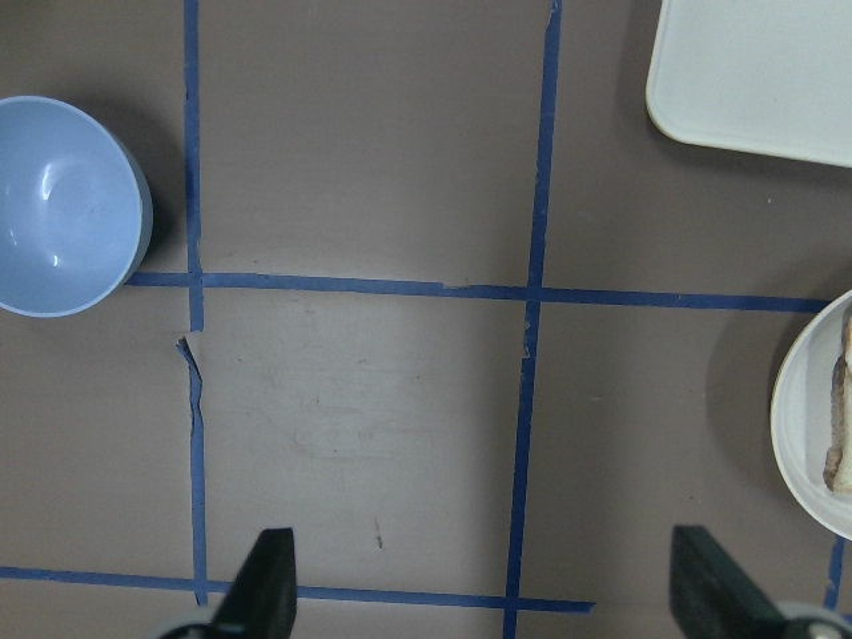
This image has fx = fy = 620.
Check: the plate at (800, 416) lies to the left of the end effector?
no
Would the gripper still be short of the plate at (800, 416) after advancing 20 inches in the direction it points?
no
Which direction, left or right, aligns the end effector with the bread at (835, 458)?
Right, judging by the image.
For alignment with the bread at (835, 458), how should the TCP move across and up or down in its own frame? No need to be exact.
You'd move 11 inches to the right and 3 inches down.
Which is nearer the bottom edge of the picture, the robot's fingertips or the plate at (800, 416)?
The robot's fingertips are nearer the bottom of the picture than the plate at (800, 416).
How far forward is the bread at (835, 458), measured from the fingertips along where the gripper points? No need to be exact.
Still 11 inches.
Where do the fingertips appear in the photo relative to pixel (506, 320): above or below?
The fingertips appear below pixel (506, 320) in the photo.
